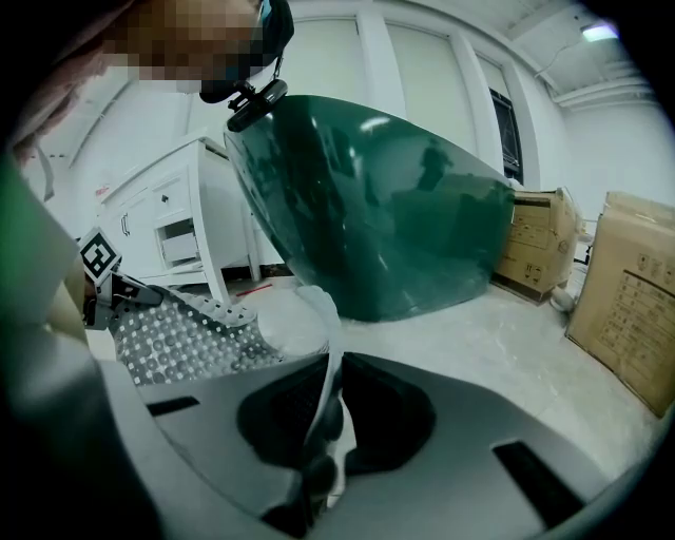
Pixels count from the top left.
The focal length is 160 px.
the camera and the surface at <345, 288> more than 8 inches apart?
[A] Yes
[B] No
A
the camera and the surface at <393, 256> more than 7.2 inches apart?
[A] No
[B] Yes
B
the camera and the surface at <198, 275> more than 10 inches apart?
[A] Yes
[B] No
A
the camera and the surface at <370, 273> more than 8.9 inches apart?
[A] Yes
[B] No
A
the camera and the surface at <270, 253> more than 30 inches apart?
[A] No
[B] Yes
B
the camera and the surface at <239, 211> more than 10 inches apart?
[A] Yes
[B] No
A
